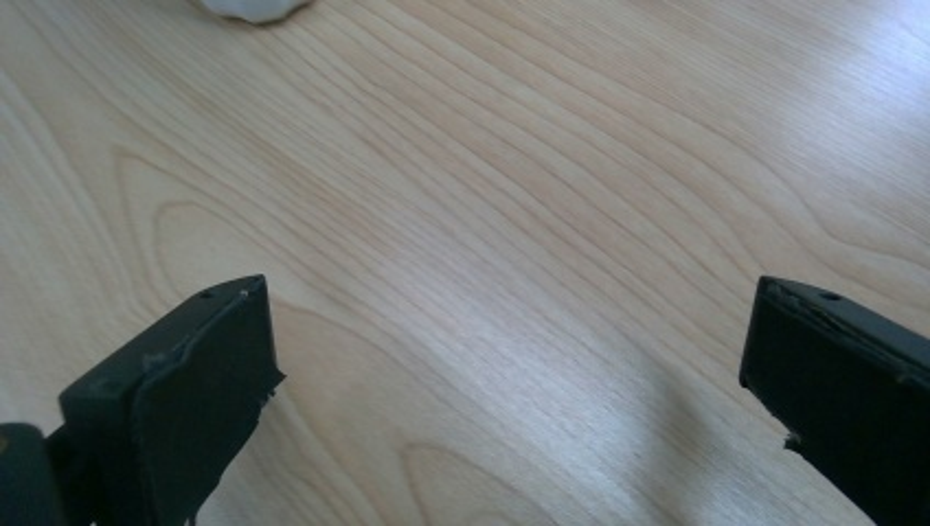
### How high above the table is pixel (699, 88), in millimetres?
0 mm

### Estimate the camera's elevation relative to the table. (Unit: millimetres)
113 mm

